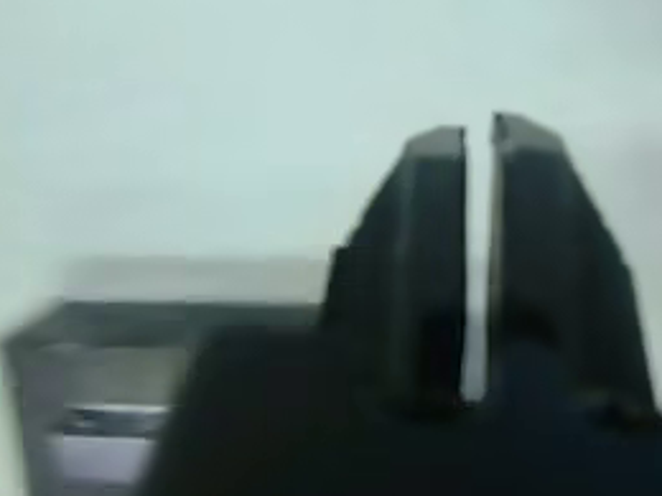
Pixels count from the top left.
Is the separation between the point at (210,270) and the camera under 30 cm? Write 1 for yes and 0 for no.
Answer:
1
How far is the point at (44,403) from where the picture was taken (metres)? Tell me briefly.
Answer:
In camera coordinates, the point at (44,403) has a depth of 0.196 m.
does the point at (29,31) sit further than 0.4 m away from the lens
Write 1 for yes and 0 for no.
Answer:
0
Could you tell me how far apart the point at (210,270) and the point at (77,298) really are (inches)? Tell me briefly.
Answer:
A string stretched from the point at (210,270) to the point at (77,298) would measure 1.5 in.
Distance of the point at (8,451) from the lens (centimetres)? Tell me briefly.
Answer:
The point at (8,451) lies at roughly 24.3 cm from the camera.
